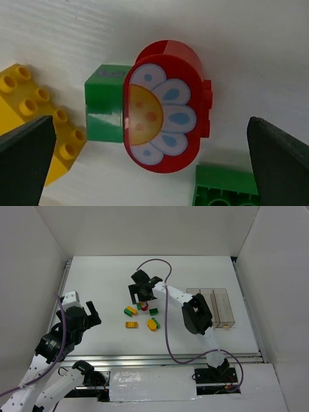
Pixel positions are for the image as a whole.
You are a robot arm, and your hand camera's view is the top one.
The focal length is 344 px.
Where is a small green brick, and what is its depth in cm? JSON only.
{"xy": [107, 105], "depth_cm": 16.6}
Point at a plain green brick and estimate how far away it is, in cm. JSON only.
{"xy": [230, 199], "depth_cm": 19.3}
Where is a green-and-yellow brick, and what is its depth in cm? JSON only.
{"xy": [6, 105], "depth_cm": 17.2}
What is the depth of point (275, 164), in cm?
11.1
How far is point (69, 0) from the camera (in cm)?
18.2
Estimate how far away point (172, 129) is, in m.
0.168
